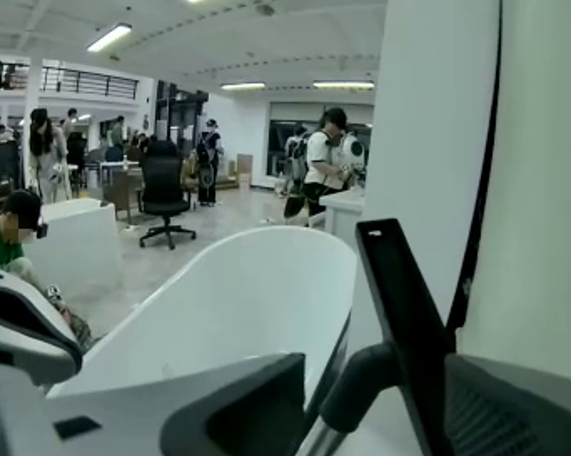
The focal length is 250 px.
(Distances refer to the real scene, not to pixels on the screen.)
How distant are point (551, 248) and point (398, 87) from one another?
37.9 centimetres

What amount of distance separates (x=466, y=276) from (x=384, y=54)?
440mm

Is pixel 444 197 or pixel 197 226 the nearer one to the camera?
pixel 444 197

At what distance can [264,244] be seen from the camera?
3.973 ft

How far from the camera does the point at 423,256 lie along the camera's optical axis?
40.5 centimetres

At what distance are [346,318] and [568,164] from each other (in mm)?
720

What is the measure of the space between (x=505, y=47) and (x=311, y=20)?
3599 mm

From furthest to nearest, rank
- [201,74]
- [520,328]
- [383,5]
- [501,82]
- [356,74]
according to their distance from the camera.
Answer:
[201,74] → [356,74] → [383,5] → [501,82] → [520,328]

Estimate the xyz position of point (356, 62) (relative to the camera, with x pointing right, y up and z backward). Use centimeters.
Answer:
(108.2, 297.5, -390.6)

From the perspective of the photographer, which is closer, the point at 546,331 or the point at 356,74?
the point at 546,331

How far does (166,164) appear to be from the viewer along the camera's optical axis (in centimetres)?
298.8

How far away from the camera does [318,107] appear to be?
201.06 inches

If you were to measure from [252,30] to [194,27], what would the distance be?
869mm

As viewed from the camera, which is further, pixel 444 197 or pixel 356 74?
pixel 356 74

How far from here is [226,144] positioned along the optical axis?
20.481 feet

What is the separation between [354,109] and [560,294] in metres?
5.54

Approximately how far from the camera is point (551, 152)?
0.356 feet

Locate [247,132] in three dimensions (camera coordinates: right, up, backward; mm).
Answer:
(-946, 2199, -5918)

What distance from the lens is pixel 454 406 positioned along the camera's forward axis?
0.219 feet

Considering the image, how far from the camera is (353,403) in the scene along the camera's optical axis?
0.18m

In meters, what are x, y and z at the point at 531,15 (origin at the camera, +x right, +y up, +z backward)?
(0.225, 0.227, -0.126)

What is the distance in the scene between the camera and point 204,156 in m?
4.65

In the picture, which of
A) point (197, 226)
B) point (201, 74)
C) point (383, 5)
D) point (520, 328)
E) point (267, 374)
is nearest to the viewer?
point (267, 374)
